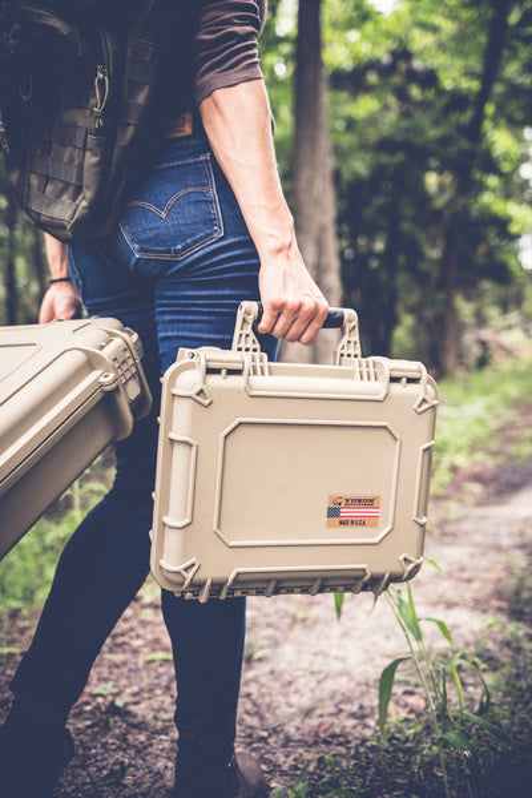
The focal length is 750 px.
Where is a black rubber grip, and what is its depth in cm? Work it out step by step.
Location: (327, 322)
Endpoints: (258, 313), (342, 318)
Size in pixels = sqrt((342 - 258)^2 + (318 - 313)^2) = 84 px
Actual size: about 12.2 cm
Distance from the camera = focal length * actual size / size in pixels = 750 * 12.2 / 84 = 108.9 cm
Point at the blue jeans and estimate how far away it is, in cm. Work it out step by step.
Location: (108, 548)
Endpoints: (64, 720), (188, 137)
Size in pixels = sqrt((188 - 64)^2 + (720 - 137)^2) = 596 px
Actual size: about 90.3 cm
Distance from the camera = focal length * actual size / size in pixels = 750 * 90.3 / 596 = 113.6 cm
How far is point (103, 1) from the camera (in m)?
0.98
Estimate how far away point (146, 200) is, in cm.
108.0
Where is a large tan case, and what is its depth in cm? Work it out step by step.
Location: (290, 470)
Endpoints: (154, 507), (431, 432)
Size in pixels = sqrt((431 - 154)^2 + (507 - 432)^2) = 287 px
Actual size: about 39.0 cm
Distance from the camera = focal length * actual size / size in pixels = 750 * 39.0 / 287 = 101.9 cm
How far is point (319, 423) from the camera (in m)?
1.01
